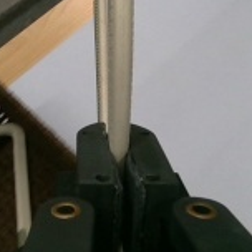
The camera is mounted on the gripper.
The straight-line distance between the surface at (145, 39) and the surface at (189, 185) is 21.8 cm.
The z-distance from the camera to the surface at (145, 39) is 50.0 cm.
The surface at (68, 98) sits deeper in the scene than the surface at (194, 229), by 39.0 cm.
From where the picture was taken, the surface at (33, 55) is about 53.3 cm away.
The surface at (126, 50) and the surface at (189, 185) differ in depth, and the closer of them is the surface at (126, 50).
